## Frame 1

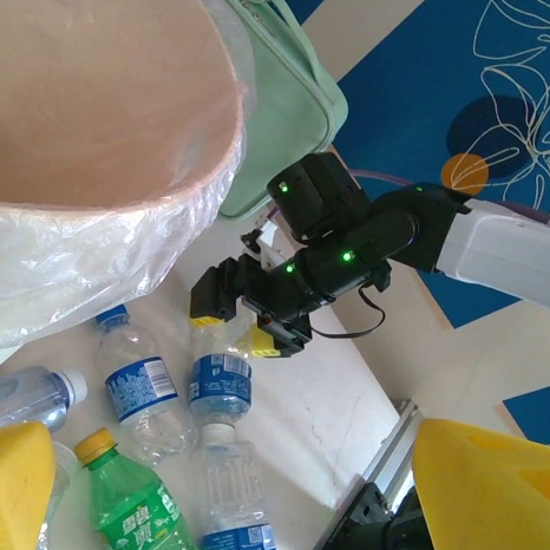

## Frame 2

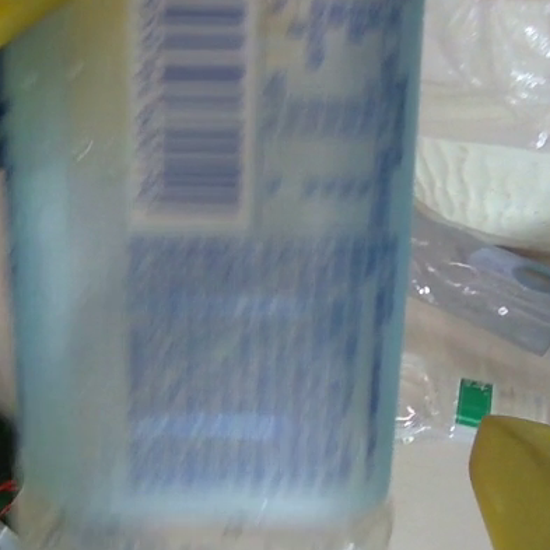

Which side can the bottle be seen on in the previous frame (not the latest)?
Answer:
left
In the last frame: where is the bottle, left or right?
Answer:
right
